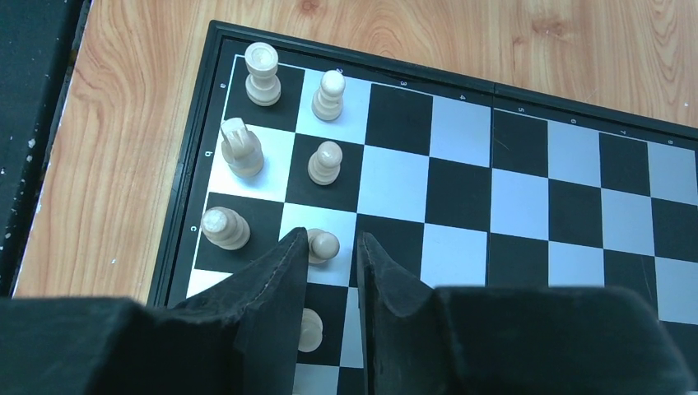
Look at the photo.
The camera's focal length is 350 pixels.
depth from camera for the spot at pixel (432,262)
Depth: 17.7 centimeters.
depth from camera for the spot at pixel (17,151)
Depth: 16.9 centimeters.
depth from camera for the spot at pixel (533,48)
Depth: 24.0 centimeters.
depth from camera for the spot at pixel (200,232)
Depth: 16.0 centimeters.
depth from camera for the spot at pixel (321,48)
Depth: 18.6 centimeters.
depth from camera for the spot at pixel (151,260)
Depth: 17.3 centimeters.
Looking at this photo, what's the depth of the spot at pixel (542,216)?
Around 19.4 centimeters.
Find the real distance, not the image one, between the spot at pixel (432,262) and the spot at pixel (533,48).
It's about 17.2 centimeters.
